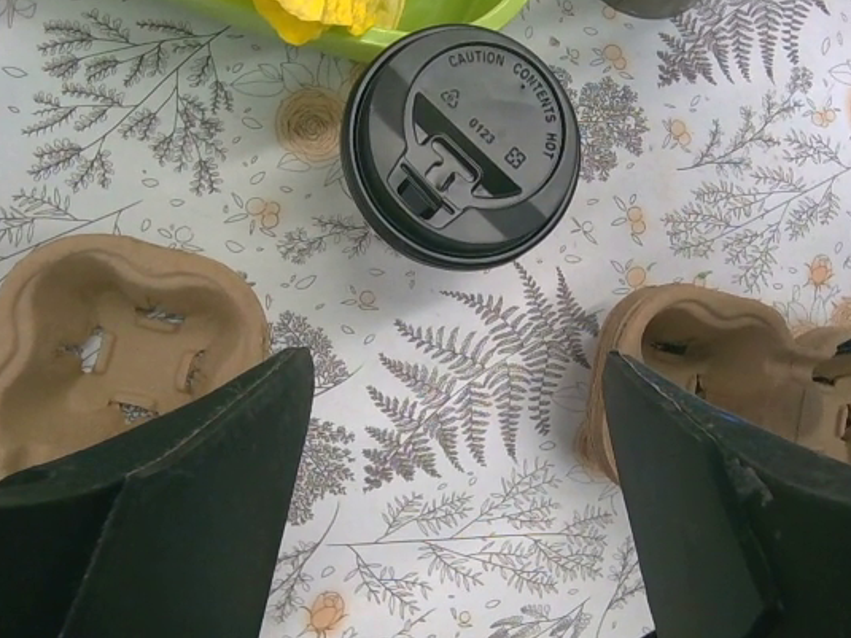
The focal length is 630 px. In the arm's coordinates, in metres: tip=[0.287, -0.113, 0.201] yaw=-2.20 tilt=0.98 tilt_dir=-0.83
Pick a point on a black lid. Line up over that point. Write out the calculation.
Black lid: at (462, 145)
Spot straight below the gripper: (364, 350)
Gap right in the image ≈ 0.019 m
Gap up in the image ≈ 0.074 m
Image right, in the arm's axes = (cos(yaw), sin(yaw)) = (cos(-2.20), sin(-2.20)) = (-0.589, -0.808)
Image up, in the arm's axes = (-sin(yaw), cos(yaw)) = (0.808, -0.589)
Move = gap right * image right + gap up * image up = 0.019 * (-0.589, -0.808) + 0.074 * (0.808, -0.589) = (0.049, -0.059) m
New position = tip + move = (0.287, -0.113) + (0.049, -0.059) = (0.336, -0.172) m
Distance to move = sqrt(0.049^2 + (-0.059)^2) = 0.077 m
Already lined up (within 0.02 m)? 0.077 >= 0.02, so no
